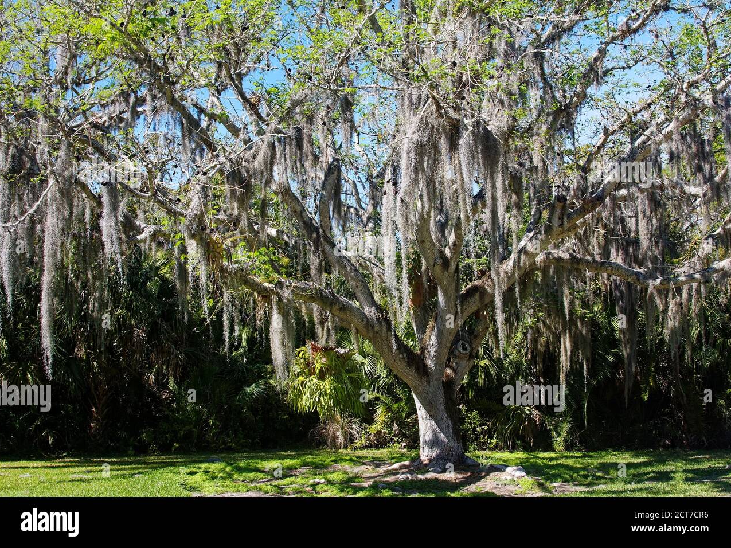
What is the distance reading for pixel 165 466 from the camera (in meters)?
9.96

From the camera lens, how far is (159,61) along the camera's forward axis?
9.22m

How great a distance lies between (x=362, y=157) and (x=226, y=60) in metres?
2.80

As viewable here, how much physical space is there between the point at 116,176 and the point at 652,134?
6.68 m

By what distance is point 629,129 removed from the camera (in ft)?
30.3

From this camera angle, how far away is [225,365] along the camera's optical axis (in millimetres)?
13137

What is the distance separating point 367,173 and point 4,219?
519cm

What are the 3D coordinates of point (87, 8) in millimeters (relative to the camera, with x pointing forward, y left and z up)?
(8339, 3458, 3297)

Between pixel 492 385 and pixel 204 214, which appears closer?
pixel 204 214

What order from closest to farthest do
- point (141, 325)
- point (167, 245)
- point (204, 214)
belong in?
point (204, 214) < point (167, 245) < point (141, 325)

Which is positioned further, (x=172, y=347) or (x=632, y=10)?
(x=172, y=347)

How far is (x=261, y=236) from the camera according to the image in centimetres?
862

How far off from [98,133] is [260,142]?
2123mm

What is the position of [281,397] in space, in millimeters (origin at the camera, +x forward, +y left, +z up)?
(12935, 1614, -2382)

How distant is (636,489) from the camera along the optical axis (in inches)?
311

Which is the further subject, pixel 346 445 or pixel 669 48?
pixel 346 445

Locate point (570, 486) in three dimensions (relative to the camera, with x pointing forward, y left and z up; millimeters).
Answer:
(8206, -2502, -2604)

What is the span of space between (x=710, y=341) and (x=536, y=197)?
573 centimetres

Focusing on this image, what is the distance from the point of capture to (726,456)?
37.2 feet

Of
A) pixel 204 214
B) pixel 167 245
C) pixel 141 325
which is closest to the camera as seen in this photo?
pixel 204 214

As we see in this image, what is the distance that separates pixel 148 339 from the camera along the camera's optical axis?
11.9 meters

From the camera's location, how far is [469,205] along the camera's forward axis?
24.7 ft
